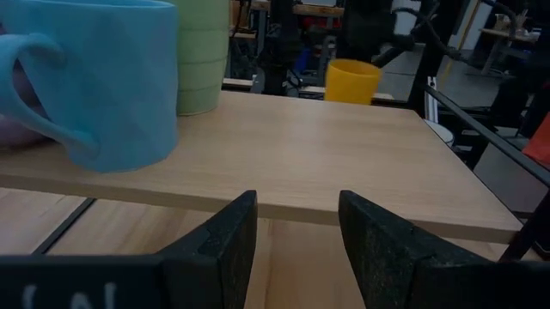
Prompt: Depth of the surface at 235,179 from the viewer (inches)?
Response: 7.3 in

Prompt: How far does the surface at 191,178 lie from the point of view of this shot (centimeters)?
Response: 18.2 cm

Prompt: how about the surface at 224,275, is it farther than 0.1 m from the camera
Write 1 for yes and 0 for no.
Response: 0

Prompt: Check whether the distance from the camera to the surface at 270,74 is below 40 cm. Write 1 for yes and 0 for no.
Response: 0

